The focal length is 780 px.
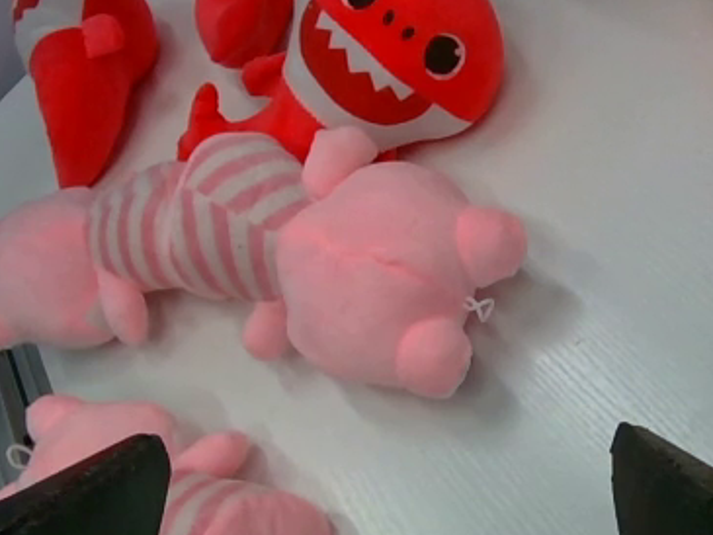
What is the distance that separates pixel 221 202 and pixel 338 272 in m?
0.076

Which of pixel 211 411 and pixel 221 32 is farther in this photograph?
pixel 221 32

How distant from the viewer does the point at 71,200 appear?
524 millimetres

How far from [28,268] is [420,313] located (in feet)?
0.922

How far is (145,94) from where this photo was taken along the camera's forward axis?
684 mm

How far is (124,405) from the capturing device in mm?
431

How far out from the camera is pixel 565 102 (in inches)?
17.39

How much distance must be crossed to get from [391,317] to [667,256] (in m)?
0.136

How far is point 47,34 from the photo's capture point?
628 millimetres

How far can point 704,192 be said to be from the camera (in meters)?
0.369

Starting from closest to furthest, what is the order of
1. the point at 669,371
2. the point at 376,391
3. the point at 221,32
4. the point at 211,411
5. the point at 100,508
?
the point at 100,508, the point at 669,371, the point at 376,391, the point at 211,411, the point at 221,32

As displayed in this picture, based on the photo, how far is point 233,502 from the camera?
1.166 feet

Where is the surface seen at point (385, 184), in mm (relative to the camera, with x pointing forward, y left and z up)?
(376, -15, 39)

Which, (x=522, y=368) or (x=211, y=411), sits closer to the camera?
(x=522, y=368)

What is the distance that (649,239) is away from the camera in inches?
14.66

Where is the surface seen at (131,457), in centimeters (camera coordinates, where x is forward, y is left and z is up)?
(13.1, 3.8, -3.2)

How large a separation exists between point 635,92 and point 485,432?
0.203 m

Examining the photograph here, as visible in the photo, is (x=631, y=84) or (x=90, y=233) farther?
(x=90, y=233)

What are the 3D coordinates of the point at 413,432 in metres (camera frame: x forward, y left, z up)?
(0.389, -0.029, -0.085)

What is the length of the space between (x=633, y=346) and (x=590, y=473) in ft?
0.207

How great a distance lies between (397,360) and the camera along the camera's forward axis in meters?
0.358

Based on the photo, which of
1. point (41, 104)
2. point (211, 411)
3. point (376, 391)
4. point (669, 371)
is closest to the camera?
point (669, 371)
